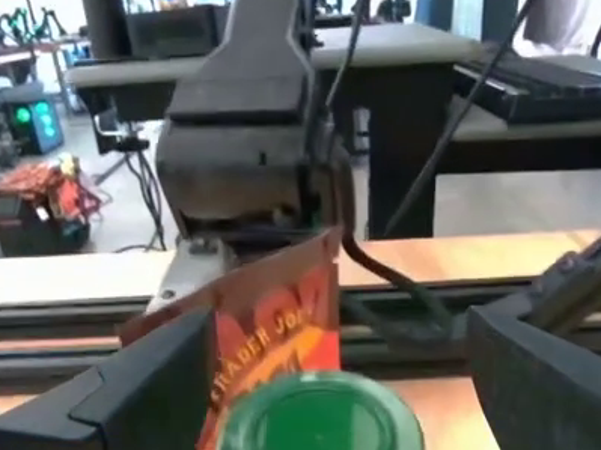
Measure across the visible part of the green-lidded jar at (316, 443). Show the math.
Physical size ≈ 4.2 cm
Endpoints: (220, 443), (424, 443)
Size in the image = 424 - 220 = 204 px
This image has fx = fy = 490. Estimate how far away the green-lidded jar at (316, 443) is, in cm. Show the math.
Depth = focal length × physical size / size in the image = 490 × 4.2 / 204 = 10.1 cm
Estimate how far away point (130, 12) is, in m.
0.58
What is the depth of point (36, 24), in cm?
448.3
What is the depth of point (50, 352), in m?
0.28
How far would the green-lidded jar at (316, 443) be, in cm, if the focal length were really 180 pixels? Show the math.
Depth = focal length × physical size / size in the image = 180 × 4.2 / 204 = 3.7 cm
